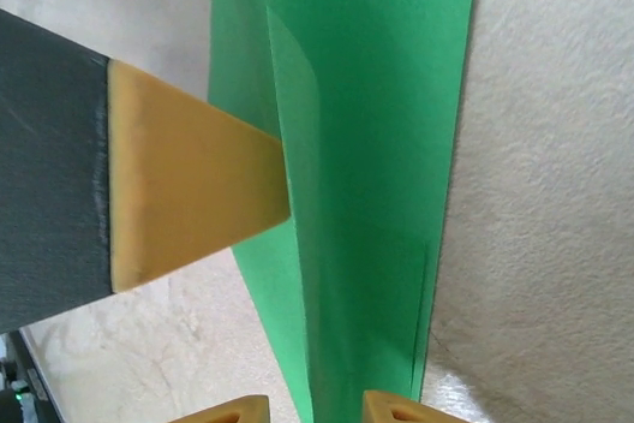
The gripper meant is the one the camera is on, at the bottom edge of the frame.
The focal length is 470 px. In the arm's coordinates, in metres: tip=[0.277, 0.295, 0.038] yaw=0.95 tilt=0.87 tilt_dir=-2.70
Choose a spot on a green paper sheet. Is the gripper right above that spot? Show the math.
Green paper sheet: pixel (336, 54)
Spot straight below the gripper: (395, 381)
Error right in the picture ≈ -0.017 m
Error up in the picture ≈ 0.077 m
Picture right, in the arm's axes = (cos(yaw), sin(yaw)) = (cos(0.95), sin(0.95)) = (0.582, 0.813)
Picture up, in the arm's axes = (-sin(yaw), cos(yaw)) = (-0.813, 0.582)
Move = error right * picture right + error up * picture up = -0.017 * (0.582, 0.813) + 0.077 * (-0.813, 0.582) = (-0.072, 0.031) m
Target = tip + move = (0.277, 0.295) + (-0.072, 0.031) = (0.205, 0.326) m
Length of the move = sqrt((-0.072)^2 + 0.031^2) = 0.078 m
Lined up (within 0.02 m)? 0.078 >= 0.02, so no
